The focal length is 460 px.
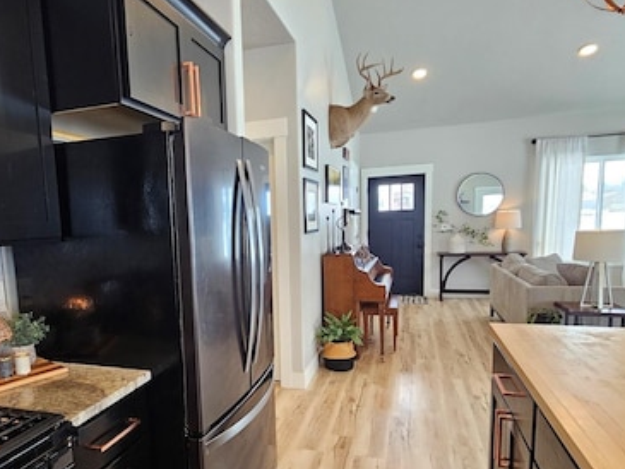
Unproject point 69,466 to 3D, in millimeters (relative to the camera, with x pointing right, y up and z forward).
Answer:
(-627, -600, 1046)

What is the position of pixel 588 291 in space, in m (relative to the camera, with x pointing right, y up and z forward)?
(2.46, -0.57, 4.66)

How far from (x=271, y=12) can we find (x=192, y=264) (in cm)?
222

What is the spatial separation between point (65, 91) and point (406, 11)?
5.00 metres

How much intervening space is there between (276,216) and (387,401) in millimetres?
1638

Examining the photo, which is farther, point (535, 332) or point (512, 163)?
point (512, 163)

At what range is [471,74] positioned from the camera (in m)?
6.87

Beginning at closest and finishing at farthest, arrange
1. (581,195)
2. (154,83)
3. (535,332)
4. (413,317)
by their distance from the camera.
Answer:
(154,83) < (535,332) < (413,317) < (581,195)

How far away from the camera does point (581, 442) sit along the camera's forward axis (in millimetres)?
1040

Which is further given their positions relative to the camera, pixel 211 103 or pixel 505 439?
pixel 211 103

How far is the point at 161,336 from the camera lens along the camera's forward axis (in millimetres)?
1462

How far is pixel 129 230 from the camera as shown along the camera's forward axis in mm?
1470

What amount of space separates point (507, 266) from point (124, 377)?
221 inches

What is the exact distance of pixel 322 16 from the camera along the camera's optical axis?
4900 mm

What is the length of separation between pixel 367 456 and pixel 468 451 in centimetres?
59

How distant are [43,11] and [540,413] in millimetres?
1958

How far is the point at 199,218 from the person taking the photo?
1.50 meters

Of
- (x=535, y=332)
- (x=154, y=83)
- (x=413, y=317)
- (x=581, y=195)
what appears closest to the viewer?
(x=154, y=83)

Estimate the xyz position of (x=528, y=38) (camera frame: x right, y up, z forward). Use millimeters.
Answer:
(2451, 2256, 6214)

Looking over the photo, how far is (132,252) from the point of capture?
1471mm

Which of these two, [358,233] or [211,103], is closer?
[211,103]

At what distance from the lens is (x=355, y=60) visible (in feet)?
21.9

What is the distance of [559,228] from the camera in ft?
25.6
